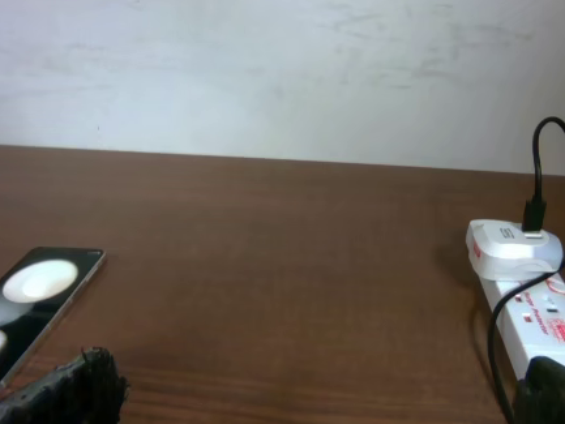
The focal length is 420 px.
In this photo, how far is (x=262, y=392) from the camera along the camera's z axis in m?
0.283

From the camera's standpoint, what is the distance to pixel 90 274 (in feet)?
1.290

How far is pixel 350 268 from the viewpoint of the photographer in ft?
1.307

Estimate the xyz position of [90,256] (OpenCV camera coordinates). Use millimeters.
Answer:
(-179, 42, 416)

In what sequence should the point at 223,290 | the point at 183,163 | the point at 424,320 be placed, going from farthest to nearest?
the point at 183,163 → the point at 223,290 → the point at 424,320

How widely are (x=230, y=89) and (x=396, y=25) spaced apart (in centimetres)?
23.2

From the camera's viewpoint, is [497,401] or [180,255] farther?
[180,255]

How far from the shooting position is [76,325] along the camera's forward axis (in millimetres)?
345

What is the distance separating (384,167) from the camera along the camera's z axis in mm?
600

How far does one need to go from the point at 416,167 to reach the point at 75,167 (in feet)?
1.573

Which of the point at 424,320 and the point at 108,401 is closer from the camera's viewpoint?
the point at 108,401

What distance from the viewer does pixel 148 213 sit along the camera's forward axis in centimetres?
49.6

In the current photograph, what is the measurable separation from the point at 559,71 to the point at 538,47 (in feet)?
0.143

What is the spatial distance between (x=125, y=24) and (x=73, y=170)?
0.675 ft

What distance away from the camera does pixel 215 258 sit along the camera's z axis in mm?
417

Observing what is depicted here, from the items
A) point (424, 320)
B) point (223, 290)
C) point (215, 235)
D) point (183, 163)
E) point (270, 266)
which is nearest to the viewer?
point (424, 320)

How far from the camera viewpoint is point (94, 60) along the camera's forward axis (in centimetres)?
59.7

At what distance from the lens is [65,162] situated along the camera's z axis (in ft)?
2.056

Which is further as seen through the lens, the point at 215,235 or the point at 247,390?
the point at 215,235

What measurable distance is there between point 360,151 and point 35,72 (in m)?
0.464

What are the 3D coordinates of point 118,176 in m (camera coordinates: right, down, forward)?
(-0.215, -0.046, 0.581)

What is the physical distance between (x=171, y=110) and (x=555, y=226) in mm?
519

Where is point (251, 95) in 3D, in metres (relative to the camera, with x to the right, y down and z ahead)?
(-0.041, -0.159, 0.589)
